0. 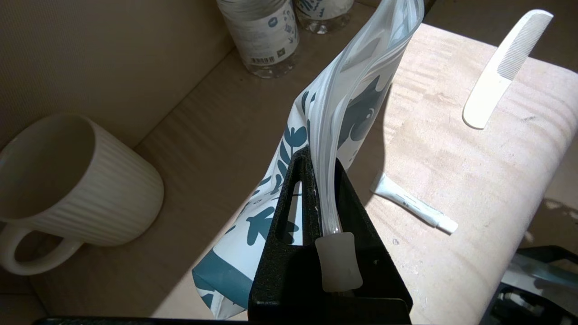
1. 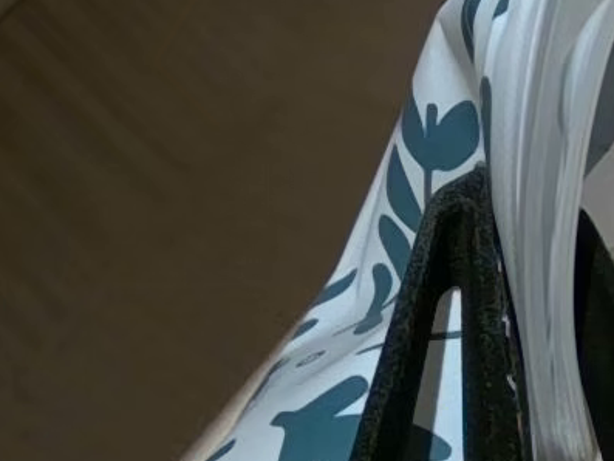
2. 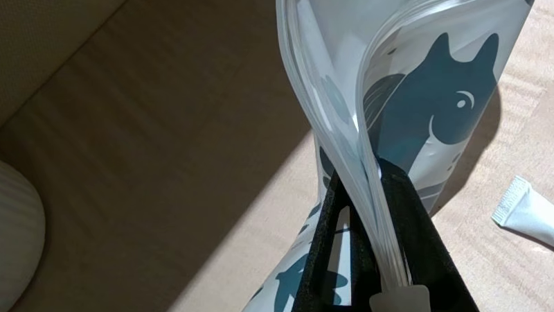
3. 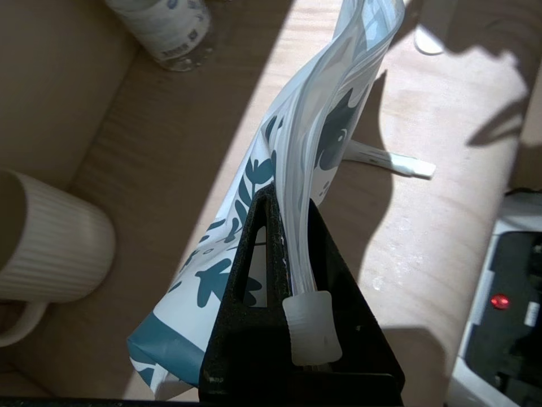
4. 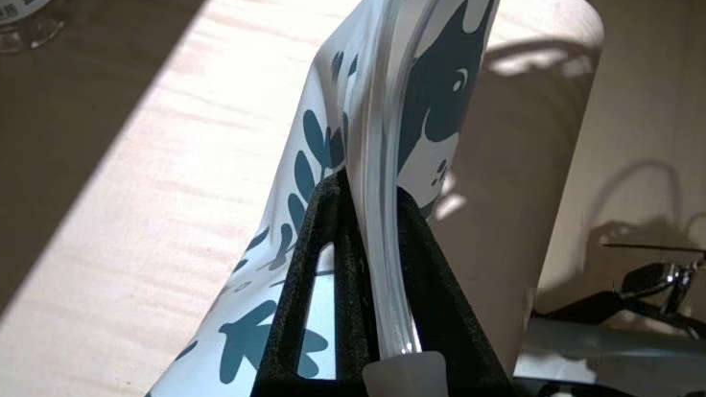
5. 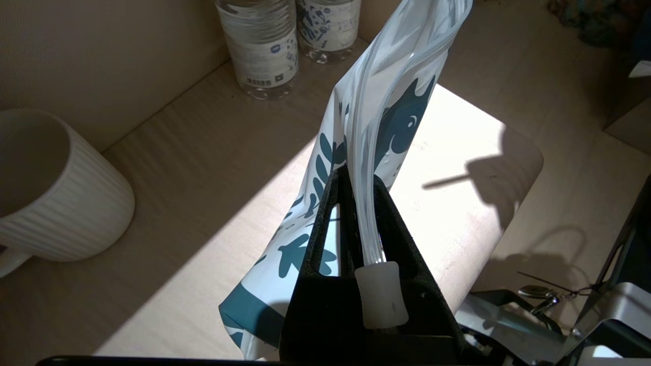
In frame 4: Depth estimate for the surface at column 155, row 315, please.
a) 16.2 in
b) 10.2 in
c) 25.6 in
b
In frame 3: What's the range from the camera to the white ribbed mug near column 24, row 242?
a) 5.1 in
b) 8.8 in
b
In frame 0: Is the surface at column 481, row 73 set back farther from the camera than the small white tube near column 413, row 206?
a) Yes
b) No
a
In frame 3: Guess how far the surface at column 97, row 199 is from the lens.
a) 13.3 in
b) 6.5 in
a
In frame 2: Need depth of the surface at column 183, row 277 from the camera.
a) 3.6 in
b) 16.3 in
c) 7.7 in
c
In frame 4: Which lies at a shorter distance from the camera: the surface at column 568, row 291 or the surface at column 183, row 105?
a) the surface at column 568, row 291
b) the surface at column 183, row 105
b
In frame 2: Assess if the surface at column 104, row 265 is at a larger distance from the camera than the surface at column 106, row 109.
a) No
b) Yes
a
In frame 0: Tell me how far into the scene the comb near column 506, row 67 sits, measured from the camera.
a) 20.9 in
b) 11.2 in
b
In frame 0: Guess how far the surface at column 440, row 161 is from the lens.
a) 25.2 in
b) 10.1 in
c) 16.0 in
b
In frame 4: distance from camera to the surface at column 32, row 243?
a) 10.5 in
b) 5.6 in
a
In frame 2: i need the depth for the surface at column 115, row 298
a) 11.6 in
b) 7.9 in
b
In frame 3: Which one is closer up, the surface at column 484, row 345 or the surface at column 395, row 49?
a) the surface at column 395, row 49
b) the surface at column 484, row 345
a
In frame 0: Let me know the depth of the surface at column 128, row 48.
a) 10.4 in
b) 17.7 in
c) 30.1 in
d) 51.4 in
a
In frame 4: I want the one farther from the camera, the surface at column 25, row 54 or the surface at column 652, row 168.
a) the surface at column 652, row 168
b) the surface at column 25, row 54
a
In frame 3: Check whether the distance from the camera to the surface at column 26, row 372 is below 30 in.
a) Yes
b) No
a
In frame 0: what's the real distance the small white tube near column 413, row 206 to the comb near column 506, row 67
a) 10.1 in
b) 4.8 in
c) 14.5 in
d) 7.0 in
d
